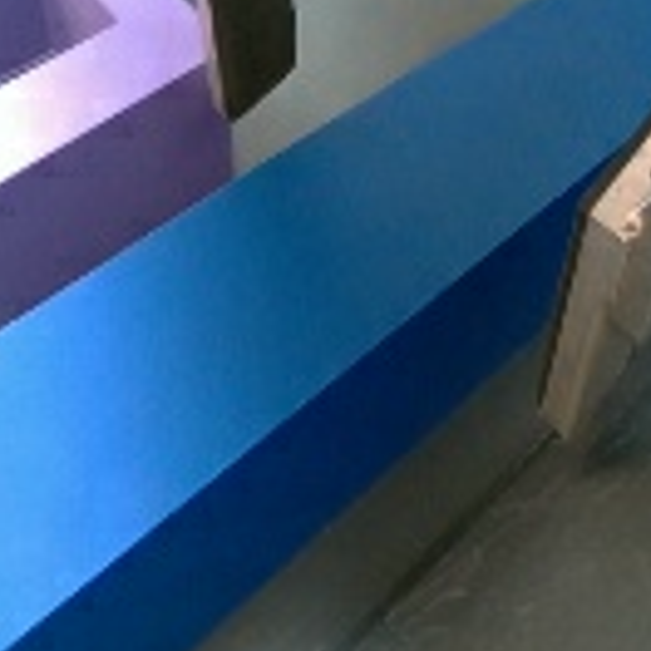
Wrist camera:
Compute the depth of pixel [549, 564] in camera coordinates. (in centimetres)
11.8 centimeters.

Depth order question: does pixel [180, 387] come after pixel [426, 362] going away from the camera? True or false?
False.

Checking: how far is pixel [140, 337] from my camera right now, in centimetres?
12.4 centimeters.

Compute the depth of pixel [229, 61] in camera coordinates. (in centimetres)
16.1 centimeters.

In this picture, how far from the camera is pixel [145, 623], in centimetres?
12.2 centimeters.

